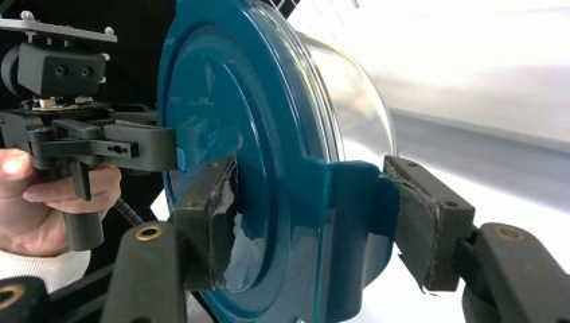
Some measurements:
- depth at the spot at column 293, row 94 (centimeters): 7.2
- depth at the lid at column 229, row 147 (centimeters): 9.9
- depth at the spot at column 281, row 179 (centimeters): 7.9
